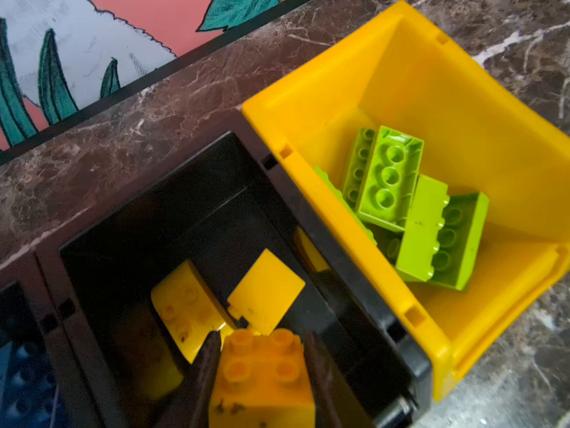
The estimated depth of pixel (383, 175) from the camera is 17 centimeters.
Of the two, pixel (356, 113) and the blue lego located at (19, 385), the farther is pixel (356, 113).
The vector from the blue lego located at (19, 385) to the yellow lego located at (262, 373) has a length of 16 centimeters.
